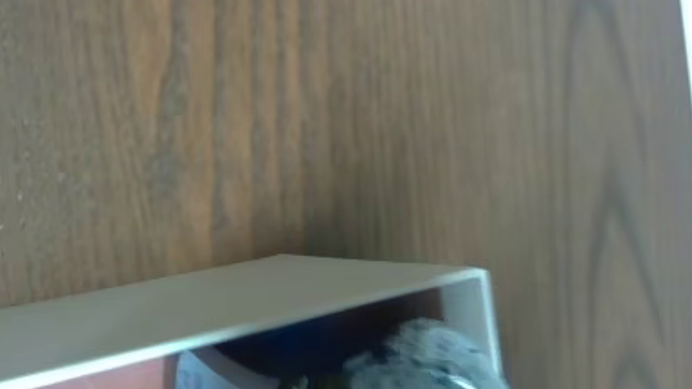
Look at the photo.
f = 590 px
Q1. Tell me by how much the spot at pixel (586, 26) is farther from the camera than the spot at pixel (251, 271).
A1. The depth gap between the spot at pixel (251, 271) and the farther spot at pixel (586, 26) is 5.7 inches.

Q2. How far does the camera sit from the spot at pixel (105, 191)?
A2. Looking through the camera, the spot at pixel (105, 191) is about 6.8 inches away.

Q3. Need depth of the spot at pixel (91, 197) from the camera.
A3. From the look of it, the spot at pixel (91, 197) is 6.7 inches from the camera.

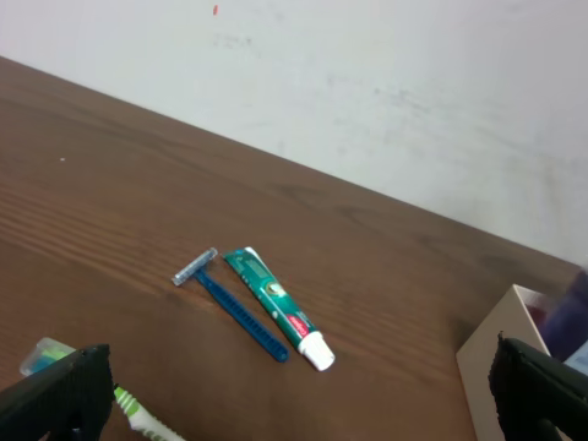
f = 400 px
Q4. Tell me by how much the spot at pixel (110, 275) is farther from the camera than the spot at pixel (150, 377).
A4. The depth gap between the spot at pixel (150, 377) and the farther spot at pixel (110, 275) is 2.5 inches.

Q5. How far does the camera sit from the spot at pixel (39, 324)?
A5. Looking through the camera, the spot at pixel (39, 324) is about 10.5 inches away.

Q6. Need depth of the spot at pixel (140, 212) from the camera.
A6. From the look of it, the spot at pixel (140, 212) is 15.8 inches from the camera.

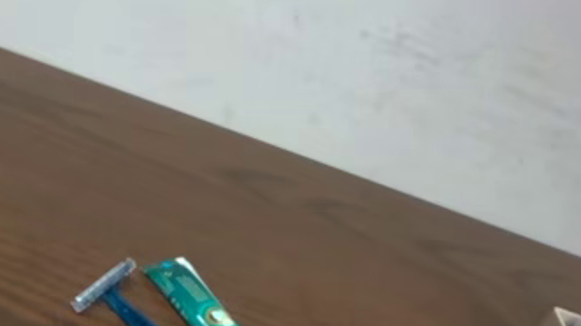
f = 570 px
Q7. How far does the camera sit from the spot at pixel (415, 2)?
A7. Looking through the camera, the spot at pixel (415, 2) is about 22.3 inches away.

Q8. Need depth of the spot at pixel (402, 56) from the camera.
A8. From the look of it, the spot at pixel (402, 56) is 23.1 inches from the camera.

